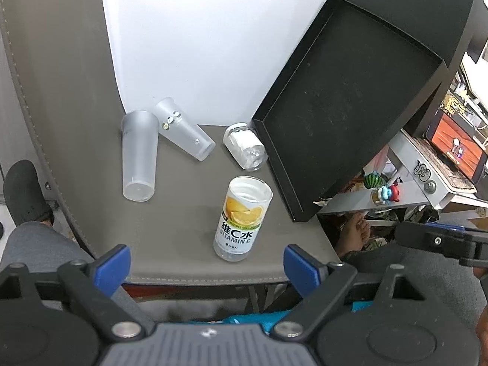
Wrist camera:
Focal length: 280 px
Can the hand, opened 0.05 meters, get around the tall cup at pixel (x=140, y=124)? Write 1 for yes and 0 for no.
0
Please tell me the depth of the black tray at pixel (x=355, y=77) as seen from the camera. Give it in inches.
19.5 inches
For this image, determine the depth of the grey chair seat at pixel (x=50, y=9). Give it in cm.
23.4 centimeters
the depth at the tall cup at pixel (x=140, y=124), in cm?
56.8 centimeters
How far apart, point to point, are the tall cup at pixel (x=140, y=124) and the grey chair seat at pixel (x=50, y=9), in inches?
13.5 inches
